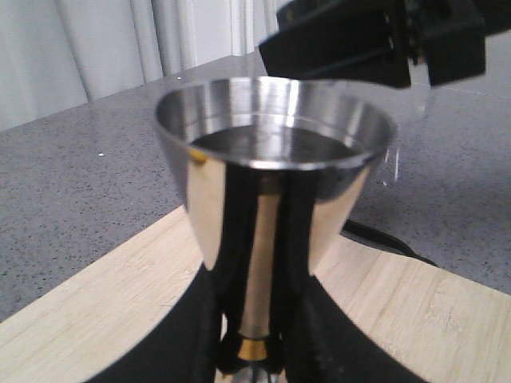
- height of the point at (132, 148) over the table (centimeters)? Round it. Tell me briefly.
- The point at (132, 148) is 0 centimetres above the table.
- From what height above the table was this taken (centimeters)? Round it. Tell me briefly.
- The camera is 21 centimetres above the table.
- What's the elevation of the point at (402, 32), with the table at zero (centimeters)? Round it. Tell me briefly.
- Relative to the table, the height of the point at (402, 32) is 17 centimetres.
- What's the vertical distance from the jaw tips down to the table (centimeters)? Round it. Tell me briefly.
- The fingertips are 12 centimetres off the table.
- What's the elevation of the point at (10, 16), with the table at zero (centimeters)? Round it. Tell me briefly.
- Relative to the table, the height of the point at (10, 16) is 13 centimetres.
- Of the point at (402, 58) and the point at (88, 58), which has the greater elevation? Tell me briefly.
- The one that's higher is the point at (402, 58).
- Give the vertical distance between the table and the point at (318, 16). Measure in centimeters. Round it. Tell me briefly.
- The point at (318, 16) is 18 centimetres above the table.
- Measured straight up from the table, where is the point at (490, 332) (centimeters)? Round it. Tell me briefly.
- Measured up from the table, the point at (490, 332) is at 2 centimetres.
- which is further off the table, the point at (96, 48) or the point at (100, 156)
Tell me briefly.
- The one that's higher is the point at (96, 48).
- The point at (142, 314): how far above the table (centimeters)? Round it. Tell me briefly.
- Measured up from the table, the point at (142, 314) is at 2 centimetres.
